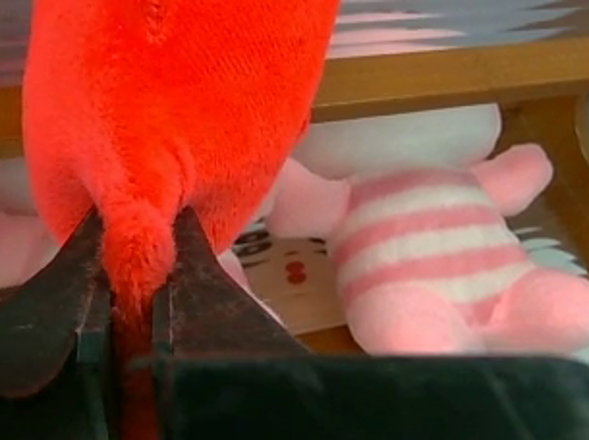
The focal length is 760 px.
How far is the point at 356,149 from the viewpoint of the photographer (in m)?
0.320

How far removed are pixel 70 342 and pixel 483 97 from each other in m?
0.210

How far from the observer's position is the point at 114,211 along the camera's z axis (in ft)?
0.392

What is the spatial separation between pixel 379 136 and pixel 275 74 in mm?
171

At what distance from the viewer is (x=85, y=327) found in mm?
85

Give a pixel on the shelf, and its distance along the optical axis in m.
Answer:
(557,56), 0.279 m

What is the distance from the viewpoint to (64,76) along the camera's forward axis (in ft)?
0.444

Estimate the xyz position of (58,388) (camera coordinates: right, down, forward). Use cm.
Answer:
(-2.0, 1.5, 6.5)

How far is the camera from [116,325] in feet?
0.331

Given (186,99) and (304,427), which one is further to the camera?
(186,99)

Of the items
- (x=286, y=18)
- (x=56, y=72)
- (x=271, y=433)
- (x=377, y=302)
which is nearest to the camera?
(x=271, y=433)

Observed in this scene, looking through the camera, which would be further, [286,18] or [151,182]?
[286,18]

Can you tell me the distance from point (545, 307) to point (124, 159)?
0.728ft

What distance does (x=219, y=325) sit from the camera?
87 mm

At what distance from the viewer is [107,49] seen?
13.5cm

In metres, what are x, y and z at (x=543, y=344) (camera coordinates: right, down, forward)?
(0.092, 0.046, 0.307)

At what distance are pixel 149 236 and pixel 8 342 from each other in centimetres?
3.6

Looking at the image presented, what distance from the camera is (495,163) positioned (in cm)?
35.0
